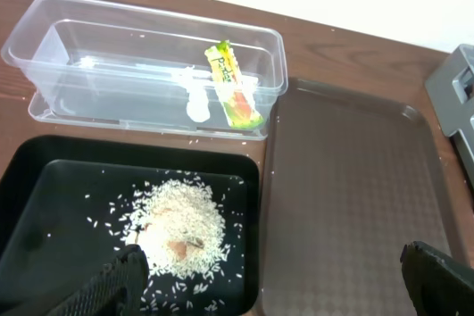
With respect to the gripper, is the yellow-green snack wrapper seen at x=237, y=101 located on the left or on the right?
left
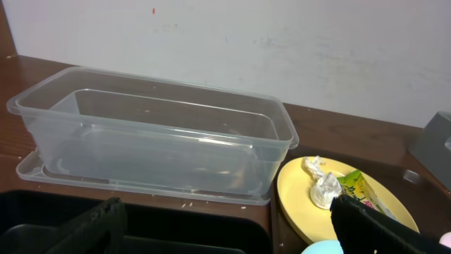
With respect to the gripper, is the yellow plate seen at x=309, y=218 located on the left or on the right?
right
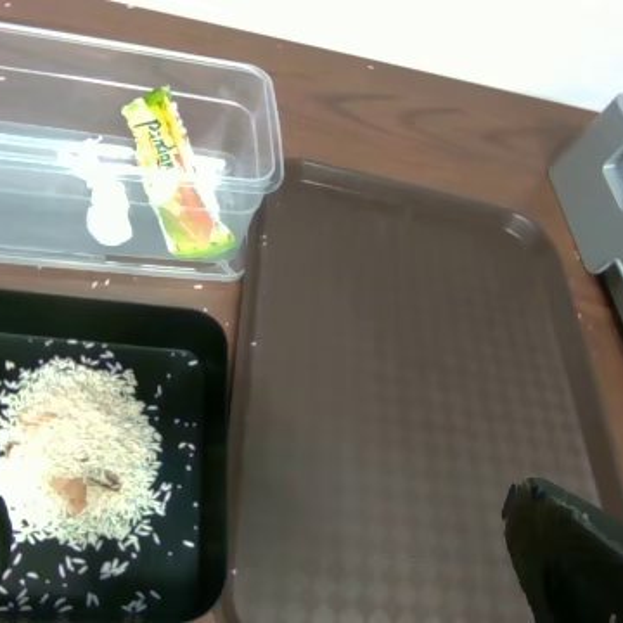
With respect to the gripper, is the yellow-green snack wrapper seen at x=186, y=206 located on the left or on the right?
left
